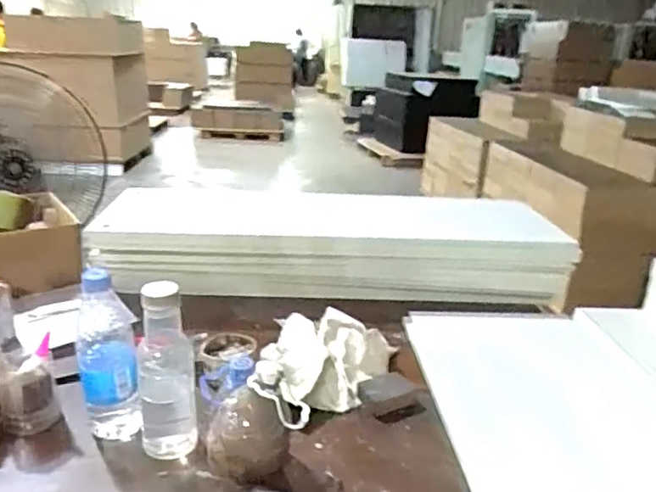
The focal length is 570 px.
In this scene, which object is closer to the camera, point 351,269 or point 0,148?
point 351,269

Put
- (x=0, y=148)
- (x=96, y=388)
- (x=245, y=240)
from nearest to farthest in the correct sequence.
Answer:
(x=96, y=388) < (x=245, y=240) < (x=0, y=148)

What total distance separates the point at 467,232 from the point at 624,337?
3.151 ft

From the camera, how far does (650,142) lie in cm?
213.6

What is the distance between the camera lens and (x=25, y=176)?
135.7 cm

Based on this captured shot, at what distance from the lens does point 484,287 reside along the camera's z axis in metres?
1.01

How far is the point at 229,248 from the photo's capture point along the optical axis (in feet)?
3.21

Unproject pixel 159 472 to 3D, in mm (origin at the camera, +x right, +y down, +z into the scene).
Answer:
(-192, 260, 655)

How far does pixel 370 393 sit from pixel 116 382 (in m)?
0.33

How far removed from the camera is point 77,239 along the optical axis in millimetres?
1054

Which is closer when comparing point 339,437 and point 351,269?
point 339,437

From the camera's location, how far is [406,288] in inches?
40.24

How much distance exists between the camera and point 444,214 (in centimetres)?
112.5

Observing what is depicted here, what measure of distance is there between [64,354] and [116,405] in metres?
0.21

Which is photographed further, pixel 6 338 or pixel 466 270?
pixel 466 270

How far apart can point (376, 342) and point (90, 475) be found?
16.11 inches

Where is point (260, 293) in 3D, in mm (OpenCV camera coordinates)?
(-124, 89, 1063)

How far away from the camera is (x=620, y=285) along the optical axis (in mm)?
2212

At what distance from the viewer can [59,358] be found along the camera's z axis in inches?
32.72

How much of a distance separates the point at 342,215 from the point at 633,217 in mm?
1467

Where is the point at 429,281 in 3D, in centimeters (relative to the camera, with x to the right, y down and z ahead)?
(17.9, 6.2, 100.7)

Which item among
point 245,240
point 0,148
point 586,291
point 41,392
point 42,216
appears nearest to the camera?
point 41,392

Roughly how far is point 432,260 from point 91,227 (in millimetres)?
588
